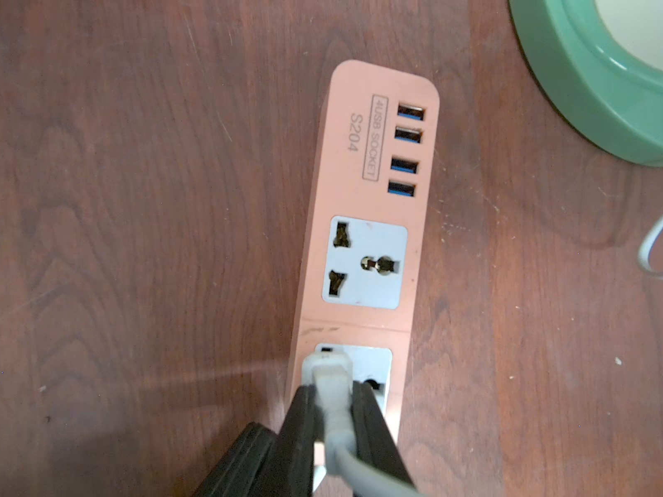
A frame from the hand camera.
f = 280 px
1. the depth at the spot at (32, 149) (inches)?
Roughly 5.2 in
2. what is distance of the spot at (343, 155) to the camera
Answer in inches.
Roughly 4.4 in
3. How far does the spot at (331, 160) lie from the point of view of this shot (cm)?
Roughly 11.2 cm
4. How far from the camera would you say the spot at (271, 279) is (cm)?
Roughly 14.7 cm
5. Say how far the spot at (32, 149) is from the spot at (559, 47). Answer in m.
Roughly 0.268 m
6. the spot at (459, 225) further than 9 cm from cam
Yes
